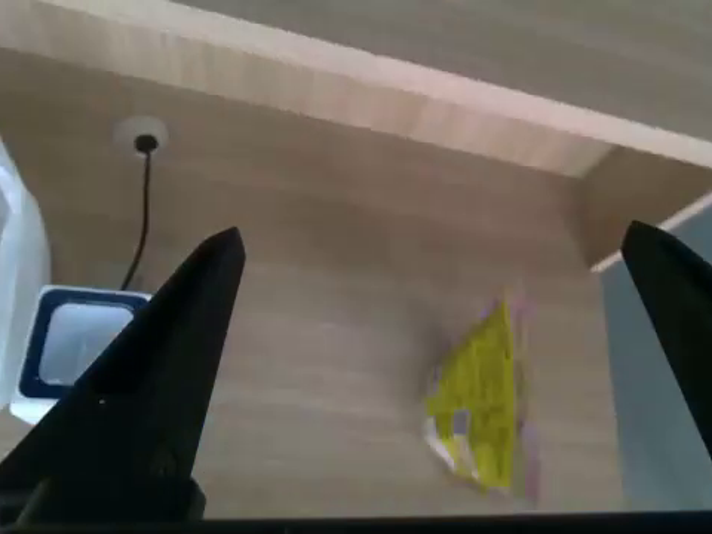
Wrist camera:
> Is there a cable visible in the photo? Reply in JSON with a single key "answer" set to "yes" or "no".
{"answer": "yes"}
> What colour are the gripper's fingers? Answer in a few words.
Black
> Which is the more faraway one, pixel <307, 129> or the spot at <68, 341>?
pixel <307, 129>
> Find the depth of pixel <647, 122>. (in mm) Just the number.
380
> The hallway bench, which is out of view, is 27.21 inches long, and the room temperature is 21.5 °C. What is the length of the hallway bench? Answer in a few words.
27.21 inches
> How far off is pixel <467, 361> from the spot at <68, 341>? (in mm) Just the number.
334
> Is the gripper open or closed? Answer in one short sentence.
The gripper is open.
